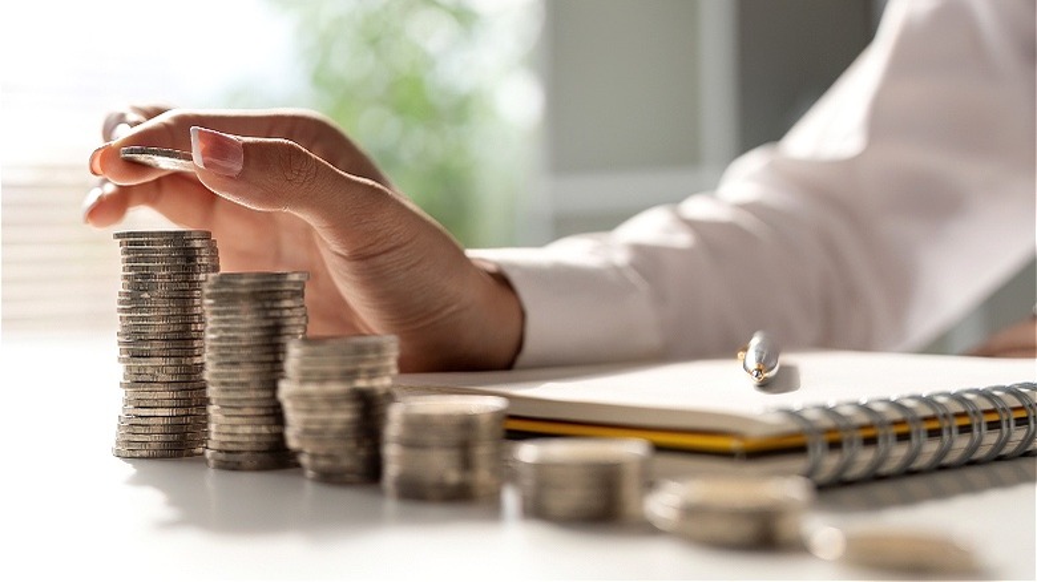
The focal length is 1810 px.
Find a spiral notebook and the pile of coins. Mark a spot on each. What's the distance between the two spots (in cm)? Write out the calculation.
Spiral notebook: at (785, 409), depth ≈ 37.0 cm
Pile of coins: at (162, 342), depth ≈ 43.4 cm
Gap across the image ≈ 14.1 cm
Depth gap = 43.4 − 37.0 = 6.4 cm
Total distance = √(gap across the image² + depth gap²) = √(14.1² + 6.4²) = 15.5 cm
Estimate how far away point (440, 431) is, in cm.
37.0
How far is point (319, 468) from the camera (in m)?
0.40
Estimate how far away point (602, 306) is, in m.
0.60
